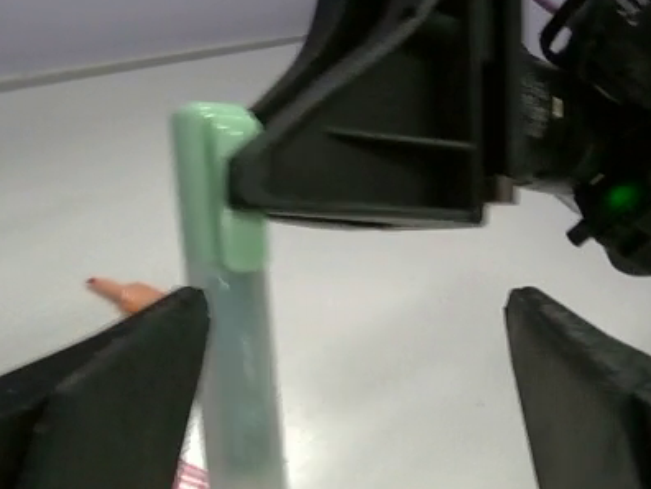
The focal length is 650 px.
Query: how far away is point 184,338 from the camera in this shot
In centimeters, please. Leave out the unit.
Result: 14
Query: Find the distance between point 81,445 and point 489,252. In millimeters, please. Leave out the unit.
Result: 670
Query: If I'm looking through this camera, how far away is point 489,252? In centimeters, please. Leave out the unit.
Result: 73
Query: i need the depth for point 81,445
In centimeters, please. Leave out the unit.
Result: 9
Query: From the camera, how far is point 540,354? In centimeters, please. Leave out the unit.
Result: 12
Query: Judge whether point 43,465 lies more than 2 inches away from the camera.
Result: Yep.
